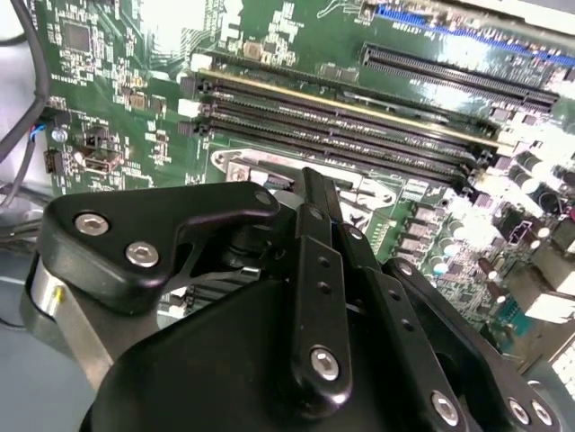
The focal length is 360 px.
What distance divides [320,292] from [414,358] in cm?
2.3

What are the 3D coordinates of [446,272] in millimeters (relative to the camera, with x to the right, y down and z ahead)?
(99, 36, 220)

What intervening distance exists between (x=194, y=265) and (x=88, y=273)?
0.035m

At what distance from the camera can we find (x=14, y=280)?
0.241 m

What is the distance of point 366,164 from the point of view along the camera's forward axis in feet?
0.605

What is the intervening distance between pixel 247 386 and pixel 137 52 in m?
0.164

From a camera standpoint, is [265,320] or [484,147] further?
[484,147]

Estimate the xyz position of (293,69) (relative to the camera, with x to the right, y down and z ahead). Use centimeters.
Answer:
(0.3, -6.7, 16.7)

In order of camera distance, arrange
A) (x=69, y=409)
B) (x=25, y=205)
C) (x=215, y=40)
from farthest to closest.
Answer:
(x=25, y=205), (x=69, y=409), (x=215, y=40)

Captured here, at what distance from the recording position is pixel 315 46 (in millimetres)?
161

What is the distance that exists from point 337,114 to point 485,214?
103 mm

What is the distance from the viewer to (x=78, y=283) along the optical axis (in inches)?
2.72

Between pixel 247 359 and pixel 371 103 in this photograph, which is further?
pixel 371 103

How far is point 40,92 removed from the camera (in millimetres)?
167

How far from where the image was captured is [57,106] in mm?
184

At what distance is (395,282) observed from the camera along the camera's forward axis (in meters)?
0.099

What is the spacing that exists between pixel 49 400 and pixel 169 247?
0.573 ft

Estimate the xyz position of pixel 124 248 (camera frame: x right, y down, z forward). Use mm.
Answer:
(-32, 7, 70)

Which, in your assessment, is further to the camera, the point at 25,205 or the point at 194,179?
the point at 25,205

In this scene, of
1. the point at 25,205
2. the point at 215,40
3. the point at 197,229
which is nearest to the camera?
the point at 197,229

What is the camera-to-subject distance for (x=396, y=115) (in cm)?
17.2

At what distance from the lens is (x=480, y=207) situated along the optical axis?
177 mm
